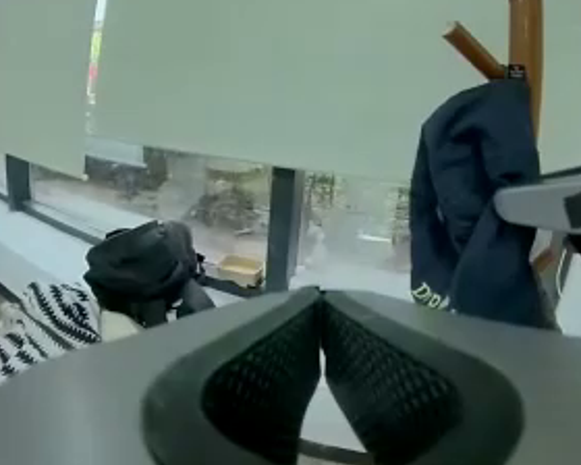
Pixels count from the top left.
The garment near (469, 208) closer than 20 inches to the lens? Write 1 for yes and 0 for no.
1
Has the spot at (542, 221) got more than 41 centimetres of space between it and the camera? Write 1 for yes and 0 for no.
0
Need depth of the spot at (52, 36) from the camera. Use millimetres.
1044 millimetres
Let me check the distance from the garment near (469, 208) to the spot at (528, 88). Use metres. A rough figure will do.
0.11 metres
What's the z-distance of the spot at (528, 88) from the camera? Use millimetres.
198 millimetres
